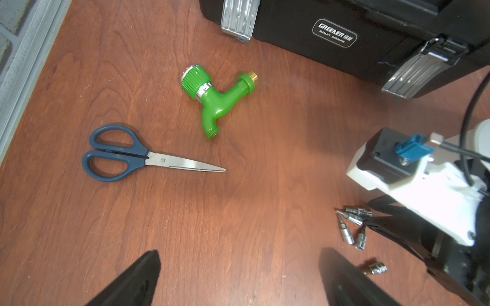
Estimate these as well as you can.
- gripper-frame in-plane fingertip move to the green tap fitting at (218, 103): 3.0 centimeters to the left, 4.6 centimeters up
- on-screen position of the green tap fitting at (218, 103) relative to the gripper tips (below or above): above
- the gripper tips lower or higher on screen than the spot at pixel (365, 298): higher
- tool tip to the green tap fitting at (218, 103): 17.6 centimeters
